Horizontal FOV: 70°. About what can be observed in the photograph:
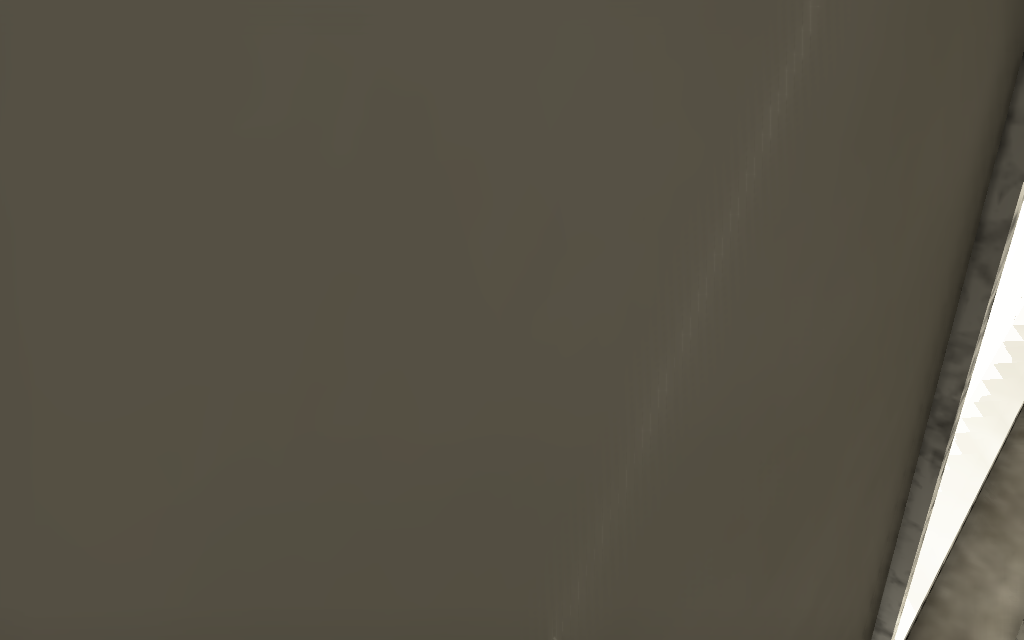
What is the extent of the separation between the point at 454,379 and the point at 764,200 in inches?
5.61

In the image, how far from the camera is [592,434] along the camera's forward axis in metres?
0.209

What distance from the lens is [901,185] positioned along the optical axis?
36.3cm

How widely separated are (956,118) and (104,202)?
1.433 ft

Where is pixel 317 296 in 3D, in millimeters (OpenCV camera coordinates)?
(-33, -4, 123)

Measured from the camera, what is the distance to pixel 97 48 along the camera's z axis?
8.8 cm

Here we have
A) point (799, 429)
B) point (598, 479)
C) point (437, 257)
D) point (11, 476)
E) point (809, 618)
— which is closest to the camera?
point (11, 476)

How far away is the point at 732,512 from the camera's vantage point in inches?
12.92

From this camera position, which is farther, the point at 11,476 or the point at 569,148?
the point at 569,148

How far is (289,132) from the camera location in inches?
4.33

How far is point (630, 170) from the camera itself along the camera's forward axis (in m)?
0.181

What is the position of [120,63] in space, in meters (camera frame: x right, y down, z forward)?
(-0.048, -0.032, 0.090)

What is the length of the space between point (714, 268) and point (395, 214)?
0.135m

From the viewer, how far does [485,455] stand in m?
0.174

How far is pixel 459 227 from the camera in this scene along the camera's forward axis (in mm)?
143

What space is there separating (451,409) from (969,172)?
17.73 inches

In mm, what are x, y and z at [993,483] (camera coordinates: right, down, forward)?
(1006, 342, 1536)

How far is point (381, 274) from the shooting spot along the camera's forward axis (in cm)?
13.2

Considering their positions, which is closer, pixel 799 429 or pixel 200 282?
pixel 200 282

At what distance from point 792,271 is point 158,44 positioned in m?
0.249

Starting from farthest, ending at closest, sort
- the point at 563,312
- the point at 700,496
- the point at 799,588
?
the point at 799,588 > the point at 700,496 > the point at 563,312

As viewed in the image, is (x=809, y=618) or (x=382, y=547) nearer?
(x=382, y=547)
